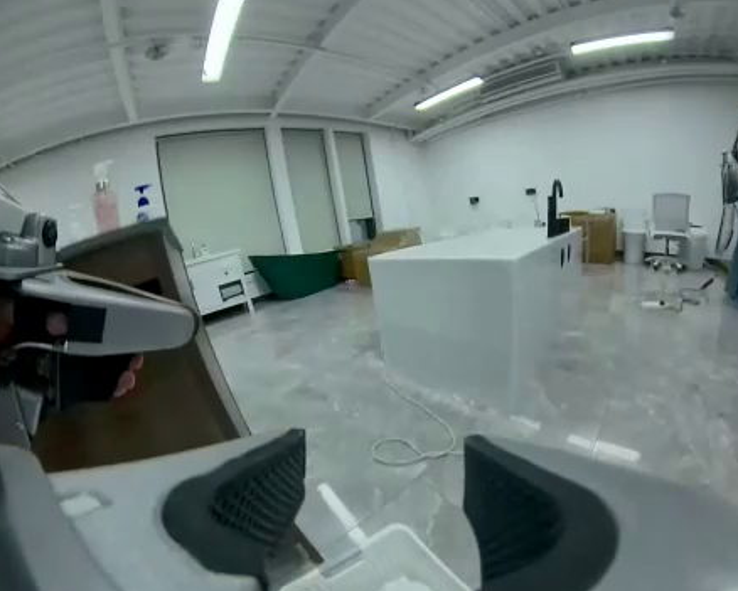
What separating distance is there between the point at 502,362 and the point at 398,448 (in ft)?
1.510

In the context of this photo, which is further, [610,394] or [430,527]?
[610,394]

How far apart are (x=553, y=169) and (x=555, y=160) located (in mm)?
142

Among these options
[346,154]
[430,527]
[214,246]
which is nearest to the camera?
[430,527]

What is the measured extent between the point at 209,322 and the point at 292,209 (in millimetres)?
2072

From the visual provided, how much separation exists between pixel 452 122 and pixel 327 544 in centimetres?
562.2

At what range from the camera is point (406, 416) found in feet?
3.034

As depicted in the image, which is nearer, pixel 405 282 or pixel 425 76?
pixel 405 282

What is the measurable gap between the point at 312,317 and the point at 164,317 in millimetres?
2367

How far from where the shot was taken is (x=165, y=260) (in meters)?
0.263

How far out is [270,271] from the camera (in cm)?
324.1

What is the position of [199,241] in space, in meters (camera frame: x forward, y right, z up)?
(3.200, -2.351, 0.768)

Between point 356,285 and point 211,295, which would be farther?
point 356,285

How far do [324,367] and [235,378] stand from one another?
587 mm

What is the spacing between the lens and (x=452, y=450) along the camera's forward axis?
0.720 meters

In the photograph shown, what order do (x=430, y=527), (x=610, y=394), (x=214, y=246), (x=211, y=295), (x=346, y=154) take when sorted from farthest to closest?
(x=346, y=154) > (x=214, y=246) > (x=211, y=295) > (x=610, y=394) > (x=430, y=527)

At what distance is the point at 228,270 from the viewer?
2926mm

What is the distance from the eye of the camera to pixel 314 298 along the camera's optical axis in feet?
10.754

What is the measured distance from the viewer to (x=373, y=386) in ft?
3.843

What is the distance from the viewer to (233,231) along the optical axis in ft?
11.437

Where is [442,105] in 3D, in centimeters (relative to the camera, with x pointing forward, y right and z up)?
(407.8, 132.2, 355.4)

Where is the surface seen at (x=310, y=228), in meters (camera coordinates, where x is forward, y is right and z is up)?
(4.231, -0.980, 1.141)

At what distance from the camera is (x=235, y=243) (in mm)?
3519
